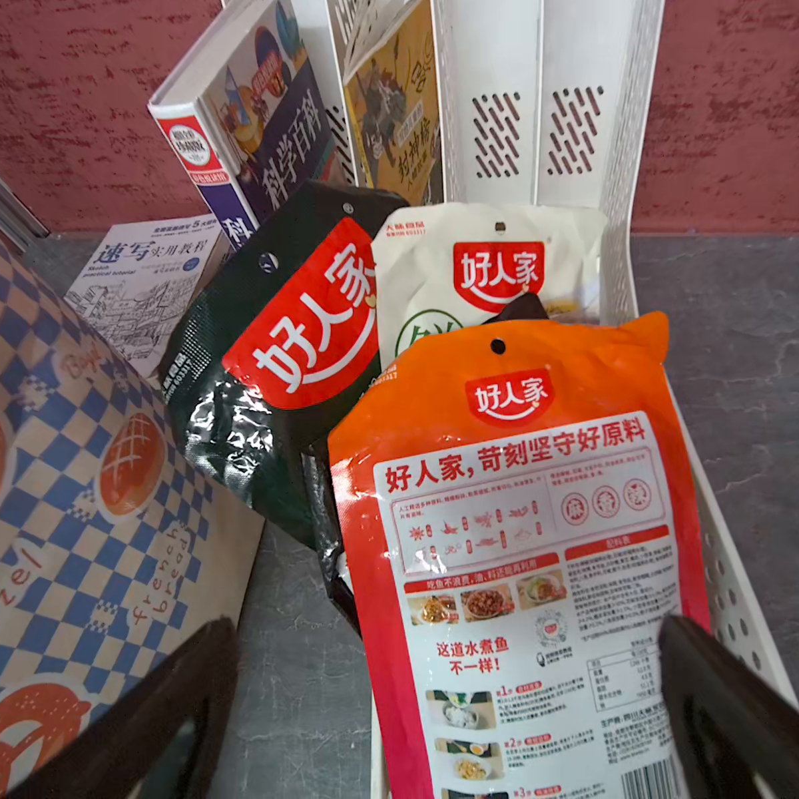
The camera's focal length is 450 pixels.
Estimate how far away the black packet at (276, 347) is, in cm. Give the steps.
Physical size: about 16.1 cm
Opposite edges: (226, 486), (336, 186)
Size in the image = sqrt((336 - 226)^2 + (486 - 186)^2) = 320 px
Depth = focal length * physical size / size in the image = 450 * 16.1 / 320 = 22.6 cm
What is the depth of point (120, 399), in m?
0.22
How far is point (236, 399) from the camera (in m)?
0.22
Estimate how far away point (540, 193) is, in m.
0.52
